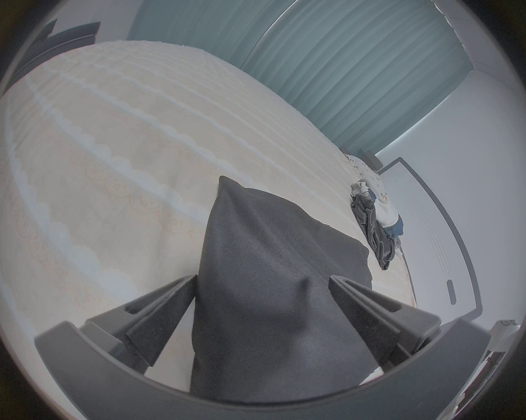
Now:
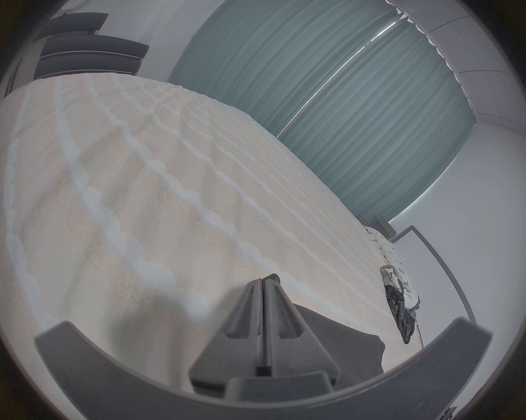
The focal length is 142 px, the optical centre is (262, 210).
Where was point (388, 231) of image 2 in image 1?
[374, 163]
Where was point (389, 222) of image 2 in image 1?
[376, 155]
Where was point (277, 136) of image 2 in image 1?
[241, 67]
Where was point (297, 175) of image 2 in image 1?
[233, 81]
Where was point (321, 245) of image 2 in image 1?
[207, 104]
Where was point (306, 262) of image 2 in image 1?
[161, 101]
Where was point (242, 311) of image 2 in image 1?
on the gripper
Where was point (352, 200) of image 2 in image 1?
[333, 130]
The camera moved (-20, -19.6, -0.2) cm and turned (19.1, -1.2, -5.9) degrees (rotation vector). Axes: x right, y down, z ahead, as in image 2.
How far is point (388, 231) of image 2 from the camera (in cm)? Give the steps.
Same point in image 1: (374, 163)
Lens distortion: too large to triangulate
Depth ≈ 130.5 cm
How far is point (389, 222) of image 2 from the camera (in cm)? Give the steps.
Same point in image 1: (376, 155)
Lens distortion: too large to triangulate
Depth ≈ 141.5 cm
